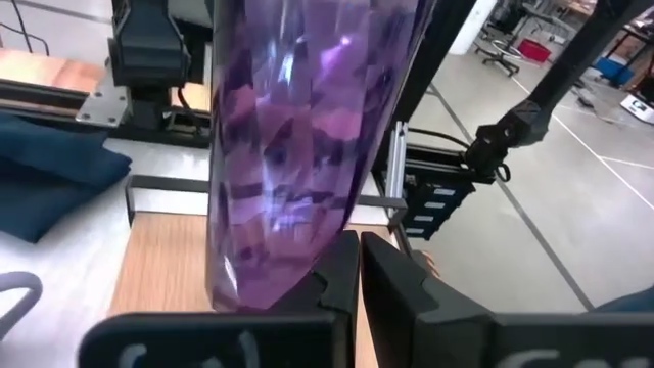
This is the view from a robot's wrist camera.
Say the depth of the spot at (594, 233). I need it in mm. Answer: 2195
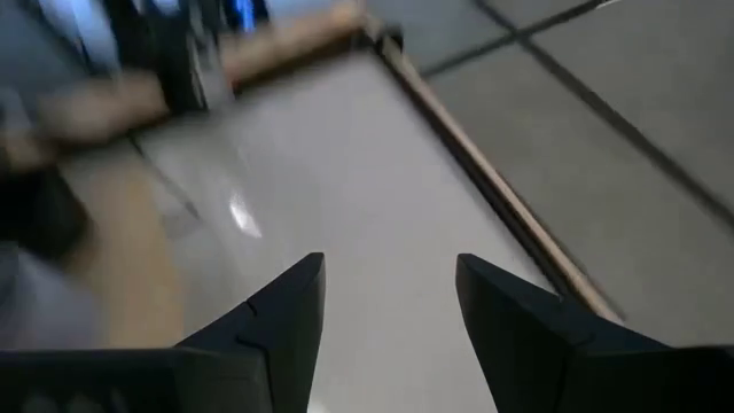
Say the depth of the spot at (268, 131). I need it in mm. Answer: 641
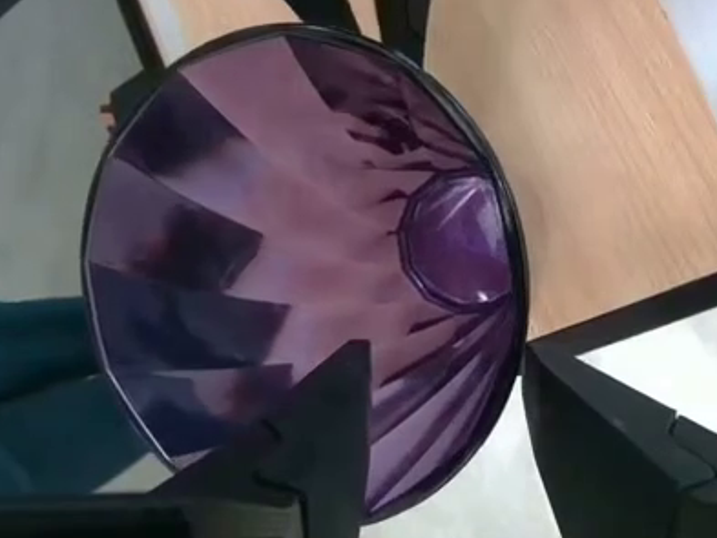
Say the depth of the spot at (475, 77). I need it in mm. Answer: 222
